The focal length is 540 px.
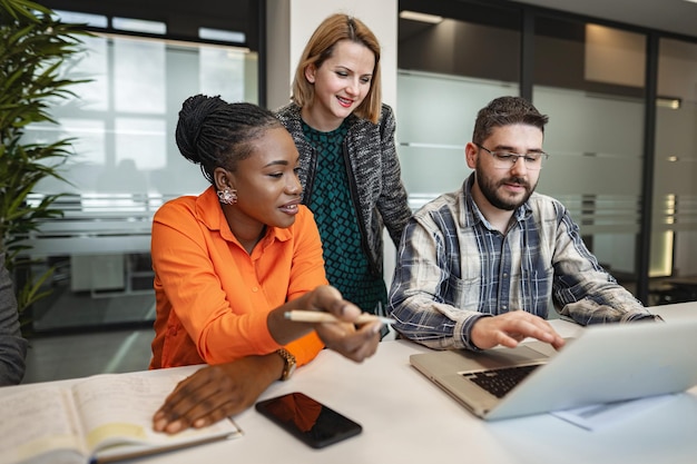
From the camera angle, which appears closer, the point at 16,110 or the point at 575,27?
the point at 16,110

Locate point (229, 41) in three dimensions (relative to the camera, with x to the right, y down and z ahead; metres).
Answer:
(-0.71, -1.15, 3.24)

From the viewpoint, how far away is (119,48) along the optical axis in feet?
9.86

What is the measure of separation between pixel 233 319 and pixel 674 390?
85 cm

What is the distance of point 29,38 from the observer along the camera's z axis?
2.31m

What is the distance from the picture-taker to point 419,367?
3.76ft

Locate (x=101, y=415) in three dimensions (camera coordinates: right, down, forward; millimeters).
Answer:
(-359, 267, 782)

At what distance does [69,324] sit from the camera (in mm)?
3037

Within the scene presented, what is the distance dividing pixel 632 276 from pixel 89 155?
4329 millimetres

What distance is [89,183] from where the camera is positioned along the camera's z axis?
9.75ft

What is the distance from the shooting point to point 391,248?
3172mm

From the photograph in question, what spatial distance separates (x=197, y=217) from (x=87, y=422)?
0.57 metres

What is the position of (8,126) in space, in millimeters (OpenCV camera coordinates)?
(-1486, -462, 2350)

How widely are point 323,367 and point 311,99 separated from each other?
1.04 metres

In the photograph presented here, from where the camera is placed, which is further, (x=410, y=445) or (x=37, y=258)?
(x=37, y=258)

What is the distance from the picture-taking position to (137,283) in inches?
124

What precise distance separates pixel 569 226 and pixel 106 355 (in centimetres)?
267

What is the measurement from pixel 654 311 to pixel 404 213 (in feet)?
2.90

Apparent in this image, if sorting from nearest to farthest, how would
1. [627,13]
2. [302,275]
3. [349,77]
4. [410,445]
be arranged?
[410,445] < [302,275] < [349,77] < [627,13]

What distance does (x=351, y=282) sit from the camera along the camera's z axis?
195 centimetres

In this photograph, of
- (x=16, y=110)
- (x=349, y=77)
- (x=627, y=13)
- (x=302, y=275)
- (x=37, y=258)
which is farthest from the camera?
(x=627, y=13)

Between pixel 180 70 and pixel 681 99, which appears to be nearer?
pixel 180 70

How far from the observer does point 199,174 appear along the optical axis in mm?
3234
